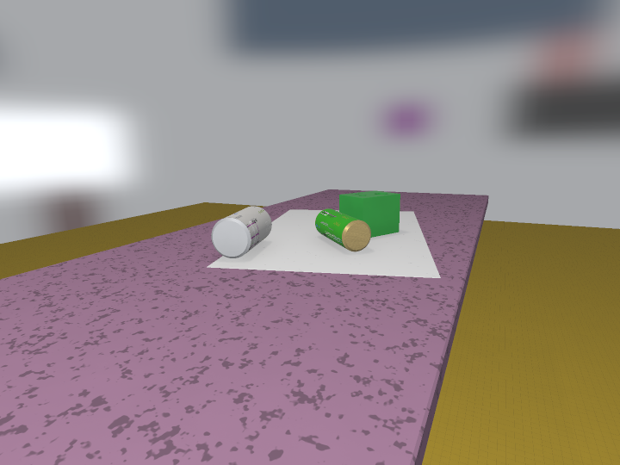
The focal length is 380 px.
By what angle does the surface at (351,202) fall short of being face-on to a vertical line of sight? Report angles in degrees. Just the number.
90
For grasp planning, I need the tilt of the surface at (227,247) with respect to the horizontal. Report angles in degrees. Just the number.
90
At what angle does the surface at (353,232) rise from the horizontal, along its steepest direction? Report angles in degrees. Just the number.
90
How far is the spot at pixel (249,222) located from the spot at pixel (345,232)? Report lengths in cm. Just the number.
15.5
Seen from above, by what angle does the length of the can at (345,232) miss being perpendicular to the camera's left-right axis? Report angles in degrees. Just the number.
19
